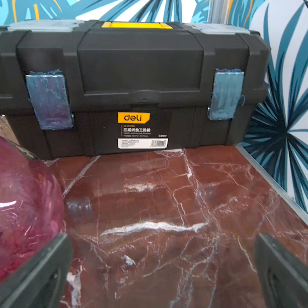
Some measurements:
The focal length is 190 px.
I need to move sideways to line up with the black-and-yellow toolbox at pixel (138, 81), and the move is 3.5 cm to the left.
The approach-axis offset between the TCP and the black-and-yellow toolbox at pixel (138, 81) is 21.4 cm.
